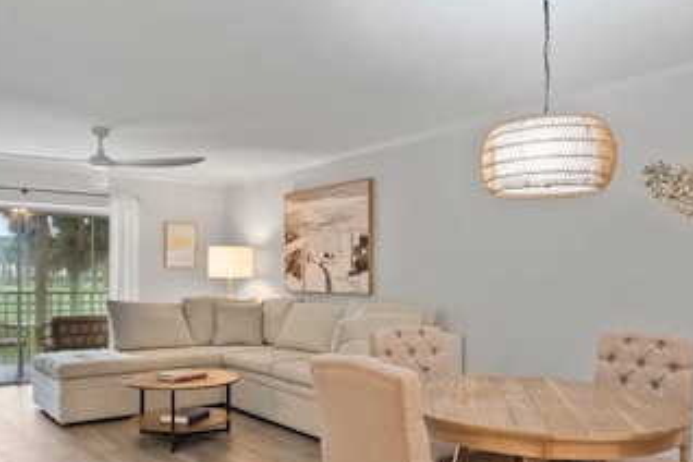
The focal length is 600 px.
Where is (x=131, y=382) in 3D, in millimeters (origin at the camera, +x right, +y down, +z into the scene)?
(-1560, 1107, 4212)

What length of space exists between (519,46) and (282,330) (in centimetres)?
358

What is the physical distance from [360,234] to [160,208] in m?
2.86

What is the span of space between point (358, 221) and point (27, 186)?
11.7 ft

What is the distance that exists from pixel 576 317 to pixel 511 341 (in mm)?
513

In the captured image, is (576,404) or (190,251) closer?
(576,404)

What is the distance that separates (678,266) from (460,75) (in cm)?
163

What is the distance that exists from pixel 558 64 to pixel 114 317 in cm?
440

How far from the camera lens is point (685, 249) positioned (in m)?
3.35

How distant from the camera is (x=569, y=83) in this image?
147 inches

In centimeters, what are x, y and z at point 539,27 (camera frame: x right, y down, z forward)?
(88, -92, 287)

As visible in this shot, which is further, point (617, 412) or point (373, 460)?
point (617, 412)

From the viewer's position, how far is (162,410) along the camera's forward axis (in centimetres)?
466

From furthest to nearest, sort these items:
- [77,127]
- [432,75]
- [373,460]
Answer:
[77,127], [432,75], [373,460]

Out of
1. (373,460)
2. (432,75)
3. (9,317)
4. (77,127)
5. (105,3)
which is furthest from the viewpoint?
(9,317)

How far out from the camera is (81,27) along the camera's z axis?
285 cm

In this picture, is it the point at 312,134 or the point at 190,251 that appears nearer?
the point at 312,134

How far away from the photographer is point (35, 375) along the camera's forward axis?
505 centimetres

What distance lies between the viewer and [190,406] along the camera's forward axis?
5.03 metres

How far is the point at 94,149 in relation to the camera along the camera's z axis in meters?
5.42

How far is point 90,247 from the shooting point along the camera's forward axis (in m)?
6.79

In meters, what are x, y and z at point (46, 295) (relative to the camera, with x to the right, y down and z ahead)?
(-3.31, 0.73, 6.47)

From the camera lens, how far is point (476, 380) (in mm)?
2642
